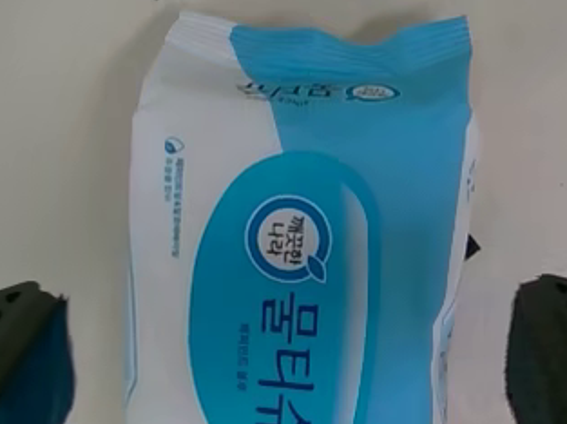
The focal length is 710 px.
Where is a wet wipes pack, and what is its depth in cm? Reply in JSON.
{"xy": [305, 165], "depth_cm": 16.0}
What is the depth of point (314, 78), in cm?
17.6
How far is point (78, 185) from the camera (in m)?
0.216
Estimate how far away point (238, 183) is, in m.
0.163
